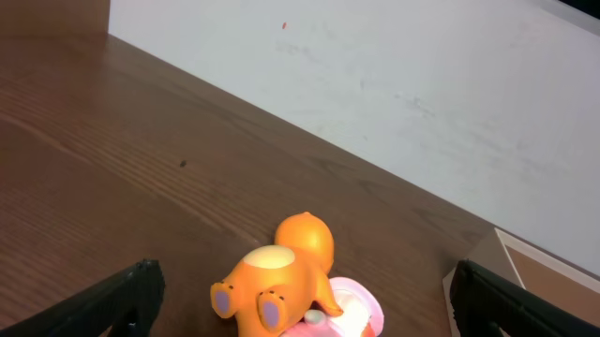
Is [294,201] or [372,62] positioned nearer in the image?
[294,201]

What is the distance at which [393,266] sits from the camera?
39.2 cm

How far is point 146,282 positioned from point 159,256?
20.8cm

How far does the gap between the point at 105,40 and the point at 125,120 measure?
312 millimetres

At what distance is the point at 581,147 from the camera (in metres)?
0.523

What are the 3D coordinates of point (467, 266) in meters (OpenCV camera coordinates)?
(0.047, 0.027, 0.085)

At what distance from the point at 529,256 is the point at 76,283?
45.8cm

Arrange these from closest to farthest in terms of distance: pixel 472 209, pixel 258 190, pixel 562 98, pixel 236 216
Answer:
pixel 236 216 → pixel 258 190 → pixel 562 98 → pixel 472 209

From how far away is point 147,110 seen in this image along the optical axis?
46.5 cm

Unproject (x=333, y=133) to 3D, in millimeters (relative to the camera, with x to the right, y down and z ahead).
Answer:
(62, -73, 621)

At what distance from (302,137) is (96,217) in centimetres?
39.1

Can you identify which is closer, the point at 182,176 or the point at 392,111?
the point at 182,176

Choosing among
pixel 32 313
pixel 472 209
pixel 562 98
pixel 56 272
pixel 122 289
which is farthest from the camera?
pixel 472 209

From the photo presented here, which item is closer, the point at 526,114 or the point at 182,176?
the point at 182,176

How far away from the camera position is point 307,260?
9.79 inches

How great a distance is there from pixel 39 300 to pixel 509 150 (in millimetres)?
671

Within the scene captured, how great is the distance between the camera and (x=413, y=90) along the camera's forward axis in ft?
1.793

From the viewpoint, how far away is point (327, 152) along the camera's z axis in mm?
592

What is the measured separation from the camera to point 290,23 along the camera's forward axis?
0.549m

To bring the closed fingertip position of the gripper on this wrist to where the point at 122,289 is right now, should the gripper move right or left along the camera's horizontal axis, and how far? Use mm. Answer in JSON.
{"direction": "left", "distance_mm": 46}

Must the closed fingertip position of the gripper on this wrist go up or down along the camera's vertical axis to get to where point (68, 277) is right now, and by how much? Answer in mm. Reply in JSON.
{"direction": "down", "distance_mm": 49}

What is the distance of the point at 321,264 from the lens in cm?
27.2

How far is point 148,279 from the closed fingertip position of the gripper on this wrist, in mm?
45

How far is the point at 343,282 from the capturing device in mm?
270

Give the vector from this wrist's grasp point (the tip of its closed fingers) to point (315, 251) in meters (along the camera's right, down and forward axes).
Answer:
(0.013, 0.041, 0.181)

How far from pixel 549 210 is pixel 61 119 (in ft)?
2.691

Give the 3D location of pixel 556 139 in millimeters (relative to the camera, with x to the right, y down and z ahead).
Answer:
(444, -51, 527)
